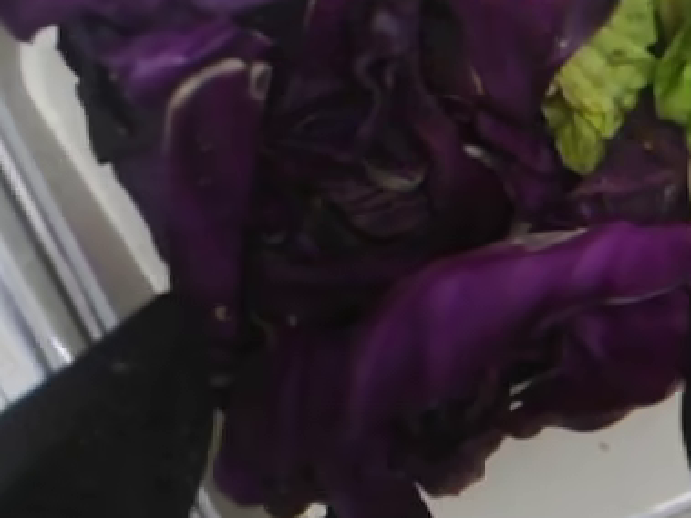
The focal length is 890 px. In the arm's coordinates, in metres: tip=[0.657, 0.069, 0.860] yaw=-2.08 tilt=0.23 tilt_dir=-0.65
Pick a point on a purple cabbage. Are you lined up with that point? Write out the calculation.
Purple cabbage: pixel (403, 170)
Going straight down, the gripper lands at: (439, 270)
Offset right in the image ≈ -0.006 m
Offset up in the image ≈ 0.017 m
Image right, in the arm's axes = (cos(yaw), sin(yaw)) = (cos(-2.08), sin(-2.08)) = (-0.487, -0.873)
Image up, in the arm's axes = (-sin(yaw), cos(yaw)) = (0.873, -0.487)
Move = offset right · image right + offset up · image up = -0.006 · (-0.487, -0.873) + 0.017 · (0.873, -0.487) = (0.018, -0.003) m
New position = tip + move = (0.657, 0.069) + (0.018, -0.003) = (0.675, 0.066) m
Distance to move = √(0.018² + (-0.003)²) = 0.018 m
Lined up (within 0.02 m)? 0.018 < 0.02, so yes
